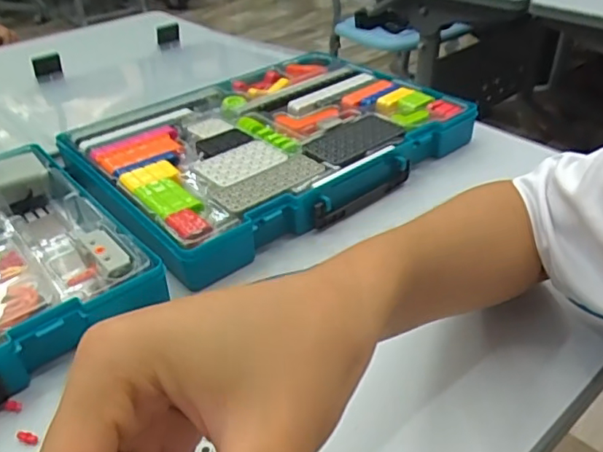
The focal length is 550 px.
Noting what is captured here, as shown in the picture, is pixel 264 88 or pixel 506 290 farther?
pixel 264 88

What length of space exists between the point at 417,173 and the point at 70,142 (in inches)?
13.58

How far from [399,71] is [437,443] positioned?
2371mm

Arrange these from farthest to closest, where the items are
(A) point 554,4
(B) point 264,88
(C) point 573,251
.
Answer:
(A) point 554,4, (B) point 264,88, (C) point 573,251

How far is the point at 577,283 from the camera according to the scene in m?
0.318

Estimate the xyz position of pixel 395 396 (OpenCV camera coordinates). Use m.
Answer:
(0.056, 0.103, 0.328)

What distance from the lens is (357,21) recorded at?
1721 millimetres

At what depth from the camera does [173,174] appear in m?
0.482

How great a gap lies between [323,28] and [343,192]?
2349 mm

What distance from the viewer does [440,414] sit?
0.327 metres

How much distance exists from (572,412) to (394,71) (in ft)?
7.603

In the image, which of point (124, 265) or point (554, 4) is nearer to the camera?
point (124, 265)

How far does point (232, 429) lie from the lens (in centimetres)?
14.9

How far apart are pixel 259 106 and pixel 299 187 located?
15.9 centimetres

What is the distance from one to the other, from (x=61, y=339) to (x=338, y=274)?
0.238 meters

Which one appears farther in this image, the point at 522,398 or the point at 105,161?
the point at 105,161

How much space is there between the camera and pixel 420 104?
1.938ft

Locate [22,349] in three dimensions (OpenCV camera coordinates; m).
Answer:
(-0.173, 0.077, 0.339)

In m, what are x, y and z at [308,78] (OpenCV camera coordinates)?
(0.009, -0.176, 0.649)

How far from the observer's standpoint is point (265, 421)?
0.492 feet

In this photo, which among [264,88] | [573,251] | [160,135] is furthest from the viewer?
[264,88]

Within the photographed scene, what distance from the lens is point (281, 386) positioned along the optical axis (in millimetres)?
155

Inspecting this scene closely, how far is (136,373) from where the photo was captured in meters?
0.145
